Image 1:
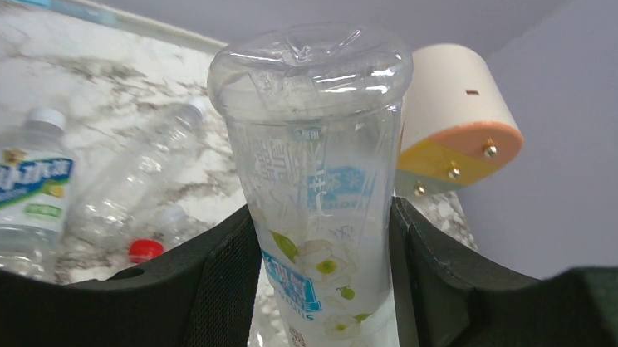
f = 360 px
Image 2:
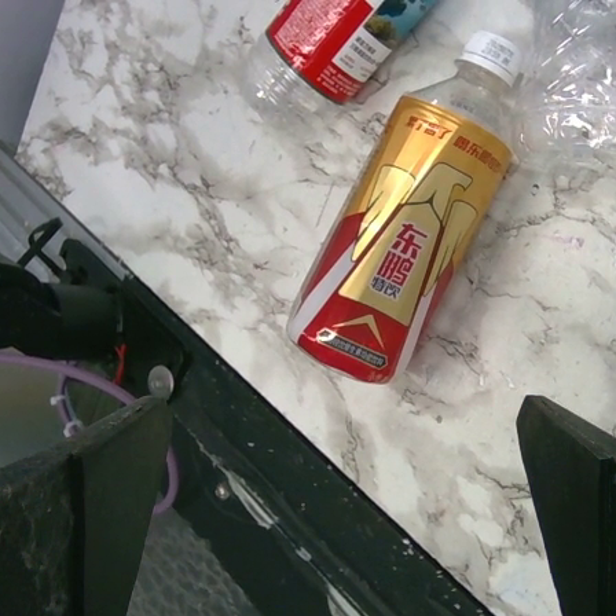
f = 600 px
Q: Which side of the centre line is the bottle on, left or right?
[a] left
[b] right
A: b
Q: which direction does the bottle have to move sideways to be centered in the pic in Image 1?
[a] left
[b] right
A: b
